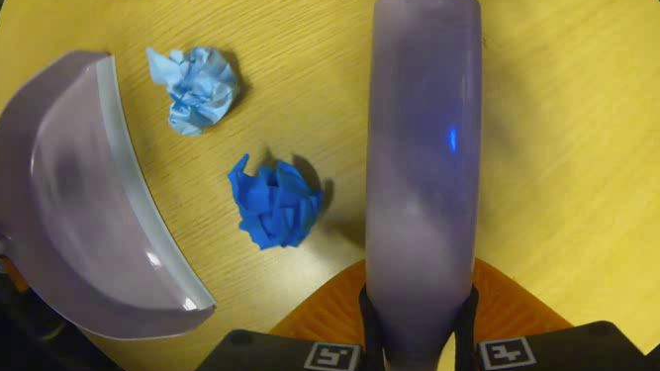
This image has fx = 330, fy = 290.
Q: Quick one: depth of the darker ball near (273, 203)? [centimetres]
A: Close to 14.4 cm.
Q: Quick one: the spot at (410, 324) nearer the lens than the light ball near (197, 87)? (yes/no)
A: Yes.
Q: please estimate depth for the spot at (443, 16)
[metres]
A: Estimated at 0.074 m.
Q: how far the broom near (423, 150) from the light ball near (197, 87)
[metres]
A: About 0.118 m.
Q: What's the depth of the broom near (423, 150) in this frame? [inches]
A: I'd estimate 3.3 in.
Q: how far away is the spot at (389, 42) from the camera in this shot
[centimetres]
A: 8.2 cm from the camera.
